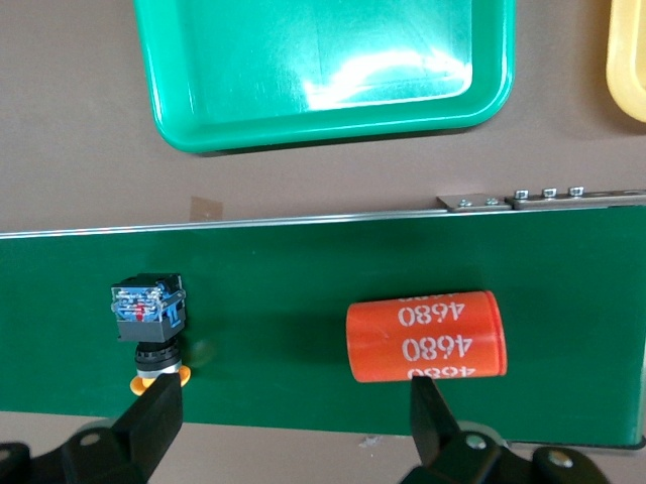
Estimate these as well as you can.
- What vertical jog, in the end effector's frame, puts the fingertips in line with the green tray at (245,73)?
- 172 mm up
- Quick one: fingertip distance to the cylinder at (440,335)?
- 84 mm
- need to line the fingers up with the green tray at (245,73), which way, left or right?
- left
- With 70 mm more along my pointing direction, would I still be short of the green tray at (245,73)? Return a boolean.
- true
